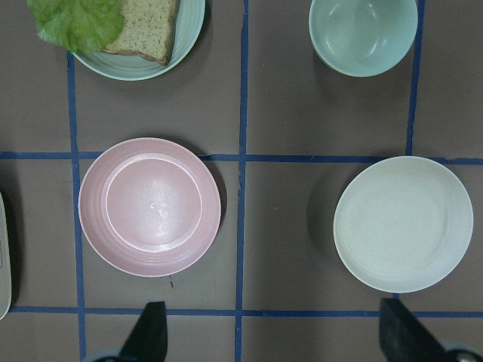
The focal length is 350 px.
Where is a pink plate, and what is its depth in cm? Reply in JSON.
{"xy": [149, 207], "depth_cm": 51.6}
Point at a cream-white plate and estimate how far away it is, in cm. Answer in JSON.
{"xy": [403, 219], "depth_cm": 51.6}
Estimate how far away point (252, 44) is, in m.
0.49
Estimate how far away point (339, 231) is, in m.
0.51
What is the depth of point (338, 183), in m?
0.52
